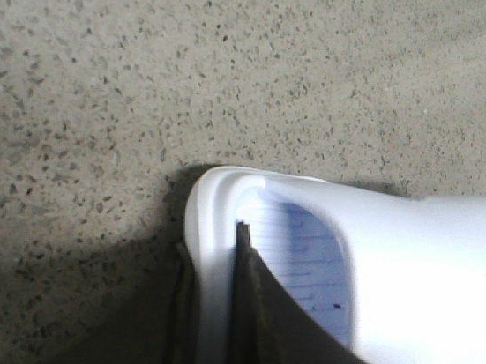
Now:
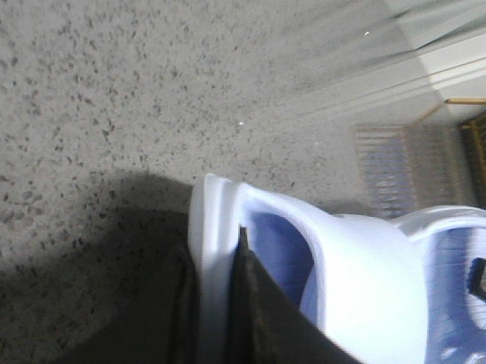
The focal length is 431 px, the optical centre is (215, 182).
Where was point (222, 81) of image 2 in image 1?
[452, 94]
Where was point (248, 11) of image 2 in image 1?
[469, 12]
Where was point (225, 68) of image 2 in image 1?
[453, 80]
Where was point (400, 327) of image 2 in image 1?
out of view
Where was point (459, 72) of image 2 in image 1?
out of view
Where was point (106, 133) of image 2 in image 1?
[380, 168]
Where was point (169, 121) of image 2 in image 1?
[417, 145]
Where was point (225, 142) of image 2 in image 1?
[456, 152]
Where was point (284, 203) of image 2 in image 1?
moved
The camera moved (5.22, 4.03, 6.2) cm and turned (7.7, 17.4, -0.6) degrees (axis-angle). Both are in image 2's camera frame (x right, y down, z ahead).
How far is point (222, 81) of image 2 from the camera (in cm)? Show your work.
Same point in image 1: (452, 94)
Lens distortion: small
Without the rotation = (452, 94) rotated by (-7.7, -17.4, 0.6) degrees = (300, 161)
Disparity in y = 161 - 81 = 80 px
Pixels from centre = 161 - 182 = -21 px
Depth = (focal length · move down - pixels from centre · move ahead) / disparity = (431 · 4.03 - (-21) · 6.2) / 80 = (1736.93 - (-130.2)) / 80 = 1867.13 / 80 = 23.3 cm
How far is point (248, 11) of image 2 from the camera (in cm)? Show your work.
Same point in image 1: (469, 12)
Lens distortion: small
Without the rotation = (469, 12) rotated by (-7.7, -17.4, 0.6) degrees = (310, 93)
Disparity in y = 93 - 11 = 82 px
Pixels from centre = 93 - 182 = -89 px
Depth = (focal length · move down - pixels from centre · move ahead) / disparity = (431 · 4.03 - (-89) · 6.2) / 82 = (1736.93 - (-551.8)) / 82 = 2288.73 / 82 = 27.9 cm
